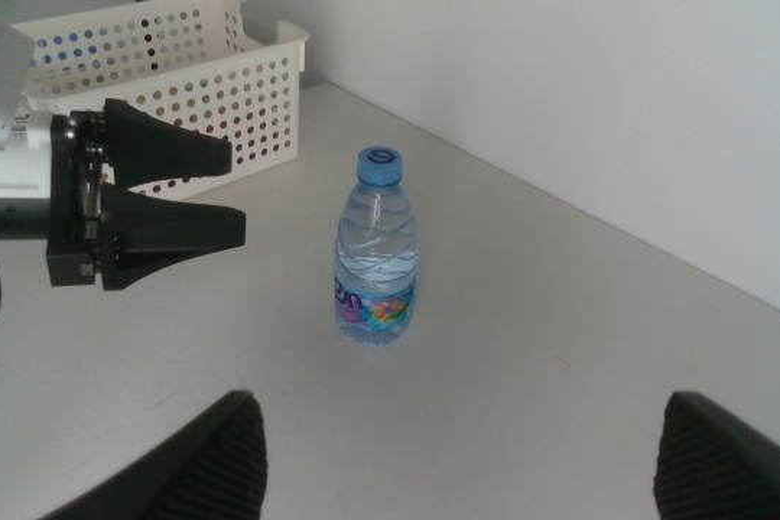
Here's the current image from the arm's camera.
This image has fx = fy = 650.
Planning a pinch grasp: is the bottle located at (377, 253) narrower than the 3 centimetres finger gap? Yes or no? No.
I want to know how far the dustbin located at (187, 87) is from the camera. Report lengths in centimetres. 58.6 centimetres.
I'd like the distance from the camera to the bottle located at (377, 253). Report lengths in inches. 18.2 inches.
